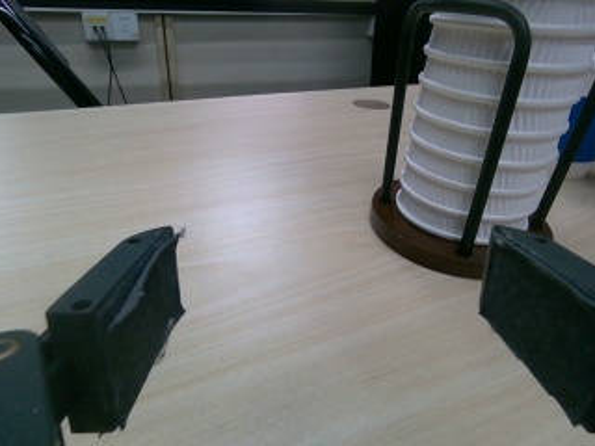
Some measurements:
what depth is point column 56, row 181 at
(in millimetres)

293 millimetres

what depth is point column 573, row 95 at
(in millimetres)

188 millimetres

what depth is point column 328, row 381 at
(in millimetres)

156 millimetres

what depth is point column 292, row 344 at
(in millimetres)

171 millimetres

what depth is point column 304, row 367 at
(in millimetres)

161 millimetres

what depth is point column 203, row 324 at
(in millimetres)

178 millimetres

